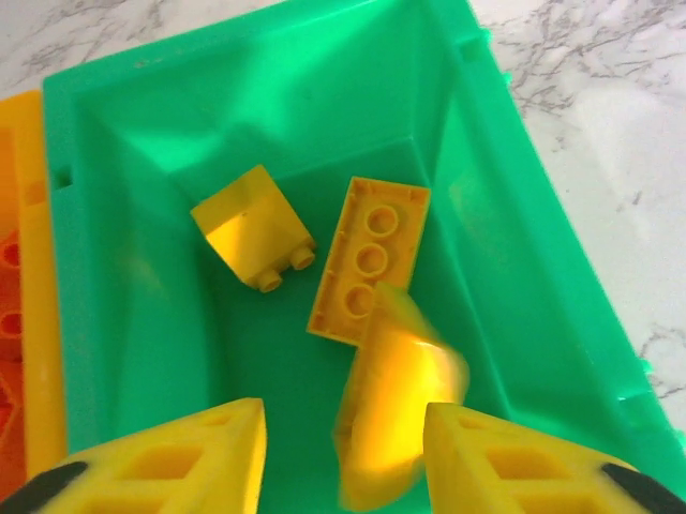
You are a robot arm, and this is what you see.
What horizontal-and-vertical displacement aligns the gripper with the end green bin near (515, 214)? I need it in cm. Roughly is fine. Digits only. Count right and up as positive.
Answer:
(4, 4)
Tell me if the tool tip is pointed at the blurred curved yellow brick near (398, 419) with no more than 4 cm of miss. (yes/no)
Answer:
yes
